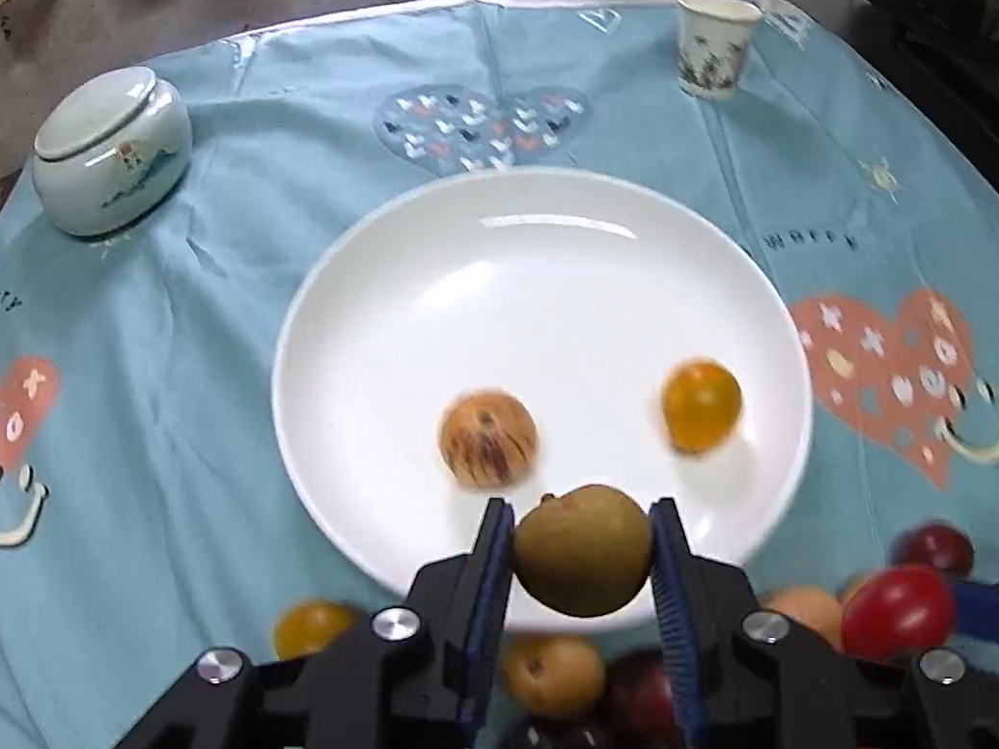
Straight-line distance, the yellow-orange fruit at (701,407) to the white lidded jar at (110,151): 15.8 inches.
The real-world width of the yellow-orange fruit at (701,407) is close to 1.5 inches.
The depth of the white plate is 12.2 inches.
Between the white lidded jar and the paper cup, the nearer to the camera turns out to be the white lidded jar.
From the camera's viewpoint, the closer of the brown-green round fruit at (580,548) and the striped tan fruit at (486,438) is the brown-green round fruit.
